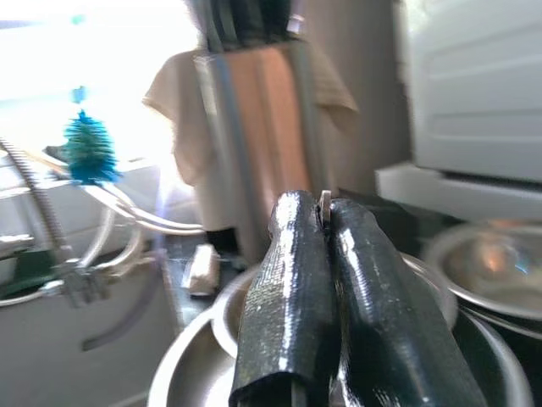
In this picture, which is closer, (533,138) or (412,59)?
(533,138)

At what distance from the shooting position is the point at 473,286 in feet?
0.83

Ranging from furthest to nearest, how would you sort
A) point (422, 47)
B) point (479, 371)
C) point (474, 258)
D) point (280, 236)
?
point (422, 47) → point (474, 258) → point (479, 371) → point (280, 236)

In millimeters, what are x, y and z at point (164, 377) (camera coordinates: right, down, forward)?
(-63, 108, 201)

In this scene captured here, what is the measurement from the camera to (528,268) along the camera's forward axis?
0.26 metres

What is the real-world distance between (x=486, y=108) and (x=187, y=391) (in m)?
0.43

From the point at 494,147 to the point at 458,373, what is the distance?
43.6 centimetres

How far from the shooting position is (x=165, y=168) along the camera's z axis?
0.54 metres

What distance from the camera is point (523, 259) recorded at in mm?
260

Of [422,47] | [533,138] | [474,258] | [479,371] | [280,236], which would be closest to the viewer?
[280,236]

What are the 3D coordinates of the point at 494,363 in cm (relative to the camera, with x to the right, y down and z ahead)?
(11.3, 8.4, 17.0)

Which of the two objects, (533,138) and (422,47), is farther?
(422,47)

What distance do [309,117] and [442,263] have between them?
184mm

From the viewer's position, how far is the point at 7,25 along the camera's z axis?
1.653ft

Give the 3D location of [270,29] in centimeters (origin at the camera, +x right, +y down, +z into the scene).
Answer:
(0.0, -17.4, 35.2)

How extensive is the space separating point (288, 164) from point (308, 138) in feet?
0.12

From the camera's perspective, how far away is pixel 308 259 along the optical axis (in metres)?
0.07

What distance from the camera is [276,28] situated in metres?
0.35

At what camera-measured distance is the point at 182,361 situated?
0.22 meters

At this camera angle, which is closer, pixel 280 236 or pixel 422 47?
pixel 280 236

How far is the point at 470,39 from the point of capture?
39.4cm

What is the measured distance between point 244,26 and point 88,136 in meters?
0.21

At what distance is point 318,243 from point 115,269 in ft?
1.28
